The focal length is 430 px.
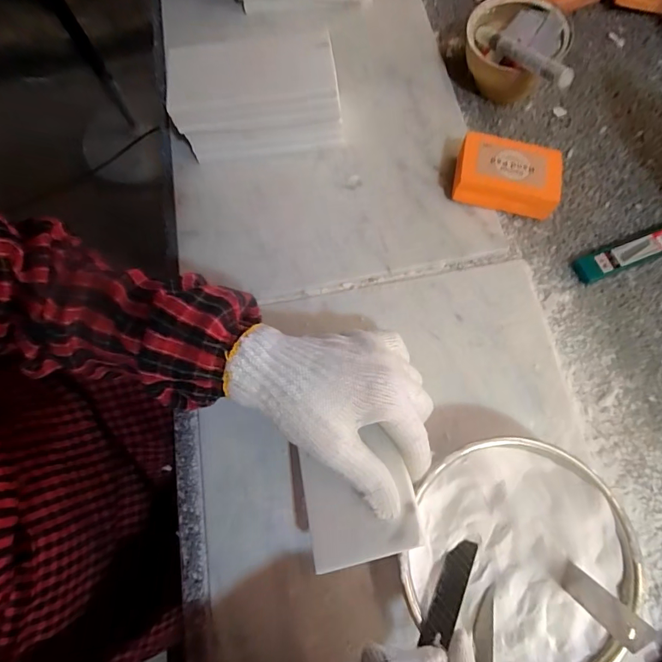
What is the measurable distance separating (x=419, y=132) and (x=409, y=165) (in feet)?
0.14

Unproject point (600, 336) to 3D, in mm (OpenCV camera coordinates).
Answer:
(237, 5, 365)

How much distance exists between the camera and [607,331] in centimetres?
36.6

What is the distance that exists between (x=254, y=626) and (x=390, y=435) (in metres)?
0.17

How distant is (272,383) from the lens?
0.26m

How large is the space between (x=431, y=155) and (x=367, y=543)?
0.36 metres

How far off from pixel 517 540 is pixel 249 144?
1.342ft

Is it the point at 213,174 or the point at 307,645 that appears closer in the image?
the point at 307,645

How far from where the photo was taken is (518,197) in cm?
38.1

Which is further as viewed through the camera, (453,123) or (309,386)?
(453,123)

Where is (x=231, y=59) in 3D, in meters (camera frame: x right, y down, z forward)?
(-0.088, -0.244, 0.404)

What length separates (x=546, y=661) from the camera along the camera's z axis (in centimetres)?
24.8

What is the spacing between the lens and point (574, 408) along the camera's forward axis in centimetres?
33.8

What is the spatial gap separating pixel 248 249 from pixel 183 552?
262 millimetres

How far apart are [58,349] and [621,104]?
569 mm

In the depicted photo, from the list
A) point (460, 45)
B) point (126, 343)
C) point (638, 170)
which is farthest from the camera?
point (460, 45)

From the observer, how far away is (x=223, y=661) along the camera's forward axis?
301 millimetres

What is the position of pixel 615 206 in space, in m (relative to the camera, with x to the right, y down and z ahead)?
(0.277, -0.121, 0.407)

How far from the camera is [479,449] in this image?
286 mm

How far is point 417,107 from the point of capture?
1.489ft

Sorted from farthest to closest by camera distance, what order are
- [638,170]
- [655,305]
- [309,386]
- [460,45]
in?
1. [460,45]
2. [638,170]
3. [655,305]
4. [309,386]

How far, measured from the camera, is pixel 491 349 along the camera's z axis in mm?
362

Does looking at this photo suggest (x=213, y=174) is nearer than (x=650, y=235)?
No
